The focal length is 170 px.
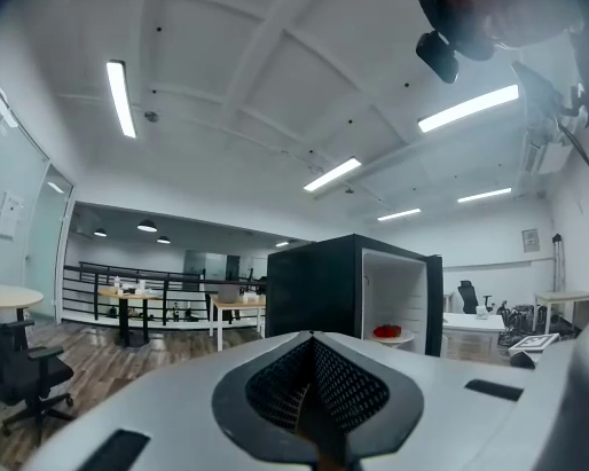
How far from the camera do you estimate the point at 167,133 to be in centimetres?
260.3

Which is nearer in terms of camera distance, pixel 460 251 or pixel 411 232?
pixel 460 251

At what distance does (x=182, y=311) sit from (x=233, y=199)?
8.401 feet

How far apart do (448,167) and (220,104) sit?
443.2 cm

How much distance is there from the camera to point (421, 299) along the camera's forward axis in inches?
18.20

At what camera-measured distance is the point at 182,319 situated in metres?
2.98

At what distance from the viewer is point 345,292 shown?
0.892 feet

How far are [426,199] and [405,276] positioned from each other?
4759 millimetres

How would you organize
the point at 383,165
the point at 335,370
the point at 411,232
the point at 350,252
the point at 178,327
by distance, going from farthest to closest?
the point at 411,232 → the point at 383,165 → the point at 178,327 → the point at 350,252 → the point at 335,370

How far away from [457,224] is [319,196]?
388.9 centimetres

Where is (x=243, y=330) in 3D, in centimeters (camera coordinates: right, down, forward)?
(-106.9, 192.3, 319.5)

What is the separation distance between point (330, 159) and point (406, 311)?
3.52m

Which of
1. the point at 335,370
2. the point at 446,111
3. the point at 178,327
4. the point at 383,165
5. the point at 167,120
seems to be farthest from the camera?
the point at 383,165

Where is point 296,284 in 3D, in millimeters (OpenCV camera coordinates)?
(3, 117, 399)

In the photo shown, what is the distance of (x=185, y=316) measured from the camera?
3.10m

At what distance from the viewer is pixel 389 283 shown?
1.865 feet

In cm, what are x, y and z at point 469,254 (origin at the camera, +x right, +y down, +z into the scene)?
(443.0, 42.3, 316.9)

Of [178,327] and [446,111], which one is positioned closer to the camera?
[446,111]

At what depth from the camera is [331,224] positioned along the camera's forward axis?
497.7cm

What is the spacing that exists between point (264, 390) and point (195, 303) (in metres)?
4.15

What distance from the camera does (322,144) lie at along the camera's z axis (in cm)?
315.3

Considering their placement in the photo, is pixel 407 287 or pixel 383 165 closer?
pixel 407 287

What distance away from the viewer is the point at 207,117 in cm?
261.8
